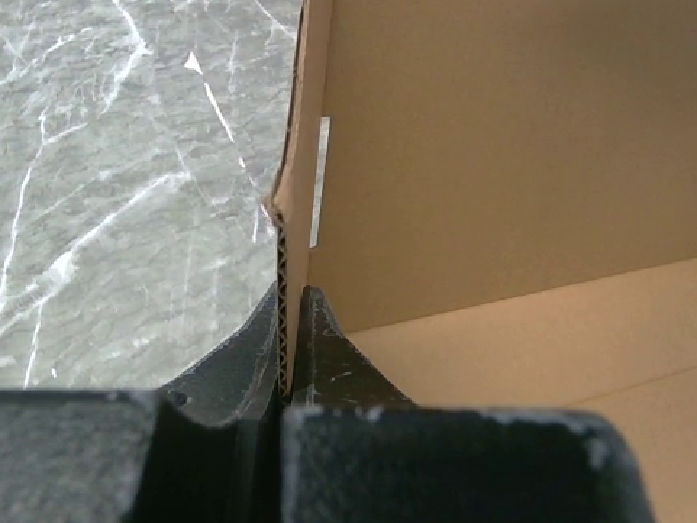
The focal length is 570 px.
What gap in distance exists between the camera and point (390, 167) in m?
0.216

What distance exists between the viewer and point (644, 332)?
327mm

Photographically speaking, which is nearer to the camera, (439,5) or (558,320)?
(439,5)

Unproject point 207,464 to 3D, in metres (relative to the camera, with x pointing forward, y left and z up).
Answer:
(0.047, 0.012, -0.017)

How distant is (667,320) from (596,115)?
0.518 feet

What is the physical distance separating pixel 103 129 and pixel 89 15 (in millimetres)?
131

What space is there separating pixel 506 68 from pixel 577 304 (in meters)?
0.171

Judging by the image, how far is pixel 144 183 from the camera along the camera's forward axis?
0.326m

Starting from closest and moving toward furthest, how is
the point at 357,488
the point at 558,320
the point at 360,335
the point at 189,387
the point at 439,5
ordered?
the point at 357,488 → the point at 189,387 → the point at 439,5 → the point at 360,335 → the point at 558,320

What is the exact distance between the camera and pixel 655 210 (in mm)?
307

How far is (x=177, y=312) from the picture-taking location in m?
0.283

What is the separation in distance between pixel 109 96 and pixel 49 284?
0.149m

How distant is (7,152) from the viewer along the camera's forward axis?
0.320m

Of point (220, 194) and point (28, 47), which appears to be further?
point (28, 47)

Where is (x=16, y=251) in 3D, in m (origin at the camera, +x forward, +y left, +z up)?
(0.284, 0.171, 0.005)

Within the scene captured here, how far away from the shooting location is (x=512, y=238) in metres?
0.278

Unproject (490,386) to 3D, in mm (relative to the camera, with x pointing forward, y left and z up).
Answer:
(291, -71, -62)

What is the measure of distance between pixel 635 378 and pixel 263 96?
29.0cm

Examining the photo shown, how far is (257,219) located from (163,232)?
0.175ft

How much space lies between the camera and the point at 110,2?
1.399 ft

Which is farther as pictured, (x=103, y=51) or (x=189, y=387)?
(x=103, y=51)

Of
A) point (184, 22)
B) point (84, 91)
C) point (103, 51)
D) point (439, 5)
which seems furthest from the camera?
point (184, 22)

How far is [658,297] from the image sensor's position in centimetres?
34.1
